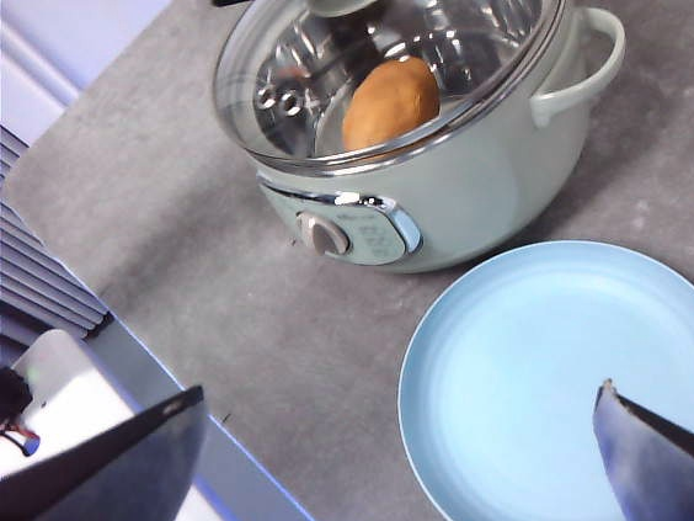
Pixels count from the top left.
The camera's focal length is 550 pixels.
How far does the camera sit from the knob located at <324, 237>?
14.4 inches.
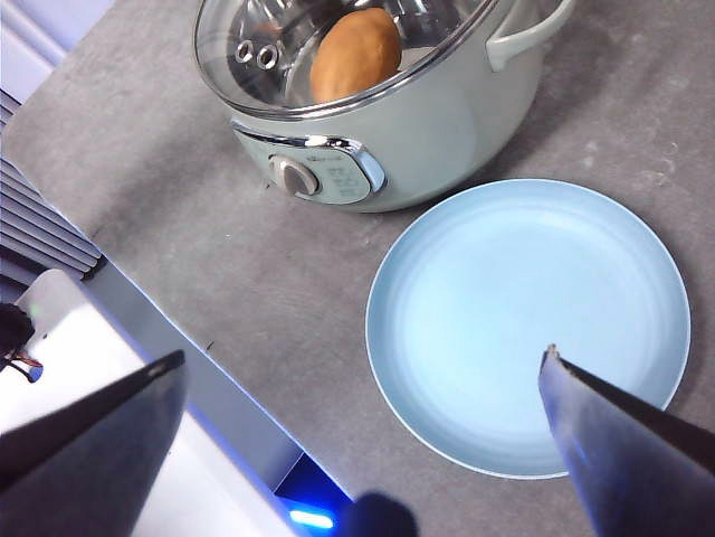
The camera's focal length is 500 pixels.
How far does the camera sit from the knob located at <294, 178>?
14.0 inches.
